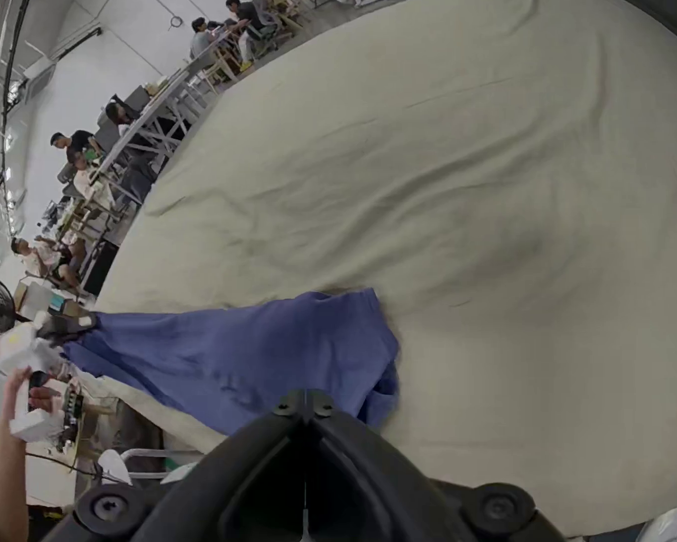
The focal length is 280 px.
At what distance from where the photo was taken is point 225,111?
978mm

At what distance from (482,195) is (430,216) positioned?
0.065 metres

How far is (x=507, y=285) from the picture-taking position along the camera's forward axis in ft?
0.763

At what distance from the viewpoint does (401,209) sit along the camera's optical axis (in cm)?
32.9

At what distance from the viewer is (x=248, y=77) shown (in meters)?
1.154

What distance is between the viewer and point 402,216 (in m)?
0.323

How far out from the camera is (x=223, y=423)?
27.8 cm

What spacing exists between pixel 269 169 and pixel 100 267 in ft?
5.701

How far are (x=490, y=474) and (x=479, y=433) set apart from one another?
3.7cm

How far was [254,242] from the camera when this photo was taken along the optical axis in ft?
1.441

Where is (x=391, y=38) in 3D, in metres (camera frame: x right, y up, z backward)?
(0.169, 0.636, -0.600)

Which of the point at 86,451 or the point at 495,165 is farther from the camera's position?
the point at 86,451

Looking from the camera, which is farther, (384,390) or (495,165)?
(495,165)

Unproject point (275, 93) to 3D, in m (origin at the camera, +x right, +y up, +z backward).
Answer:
(-0.184, 0.564, -0.767)

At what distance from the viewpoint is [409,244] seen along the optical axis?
0.303m

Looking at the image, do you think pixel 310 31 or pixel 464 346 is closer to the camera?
pixel 464 346

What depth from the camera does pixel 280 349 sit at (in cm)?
28.2

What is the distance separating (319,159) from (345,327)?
0.308m

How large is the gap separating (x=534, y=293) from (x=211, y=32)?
5.460 meters

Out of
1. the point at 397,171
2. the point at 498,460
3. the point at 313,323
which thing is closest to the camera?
the point at 498,460

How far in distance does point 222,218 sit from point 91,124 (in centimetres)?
1062.8

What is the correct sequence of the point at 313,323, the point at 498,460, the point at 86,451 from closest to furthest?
the point at 498,460 < the point at 313,323 < the point at 86,451

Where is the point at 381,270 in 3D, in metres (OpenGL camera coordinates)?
(0.047, 0.001, -0.305)
